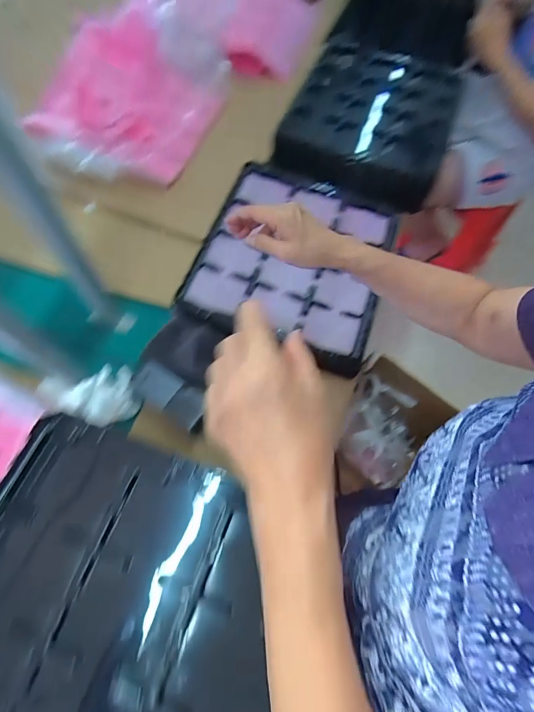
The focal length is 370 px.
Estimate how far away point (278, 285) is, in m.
0.64
